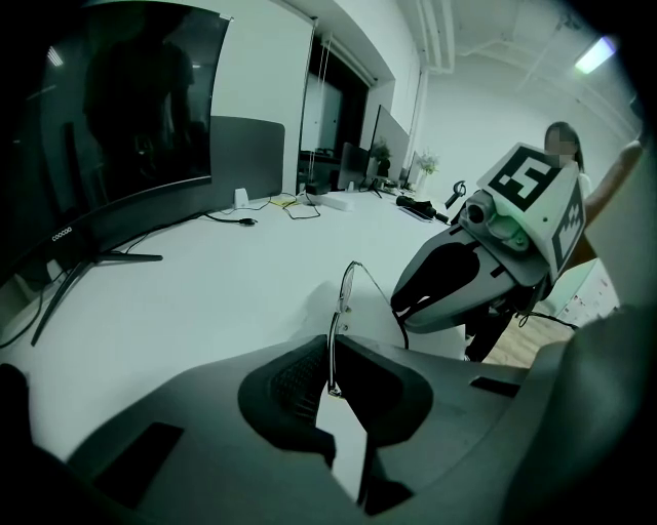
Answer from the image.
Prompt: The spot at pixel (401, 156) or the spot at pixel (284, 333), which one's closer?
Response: The spot at pixel (284, 333)

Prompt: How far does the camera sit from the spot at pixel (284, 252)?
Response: 27.7 cm

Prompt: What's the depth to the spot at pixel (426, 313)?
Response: 11.8 cm

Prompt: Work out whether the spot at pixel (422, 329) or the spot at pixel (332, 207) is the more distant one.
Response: The spot at pixel (332, 207)

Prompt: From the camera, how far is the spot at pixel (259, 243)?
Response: 28.9 cm

